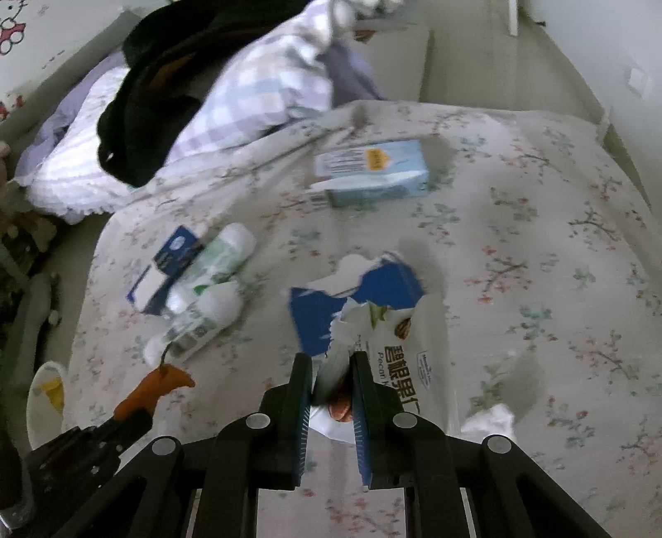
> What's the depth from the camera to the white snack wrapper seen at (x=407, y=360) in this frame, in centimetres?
12.5cm.
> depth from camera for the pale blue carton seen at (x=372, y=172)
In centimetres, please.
23.4cm.
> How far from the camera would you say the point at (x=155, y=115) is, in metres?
0.272m.
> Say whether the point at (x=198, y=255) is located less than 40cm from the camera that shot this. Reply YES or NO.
YES.
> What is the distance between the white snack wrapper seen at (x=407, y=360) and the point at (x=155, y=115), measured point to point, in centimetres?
39.3cm.
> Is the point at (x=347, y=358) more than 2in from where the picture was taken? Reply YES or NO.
YES.
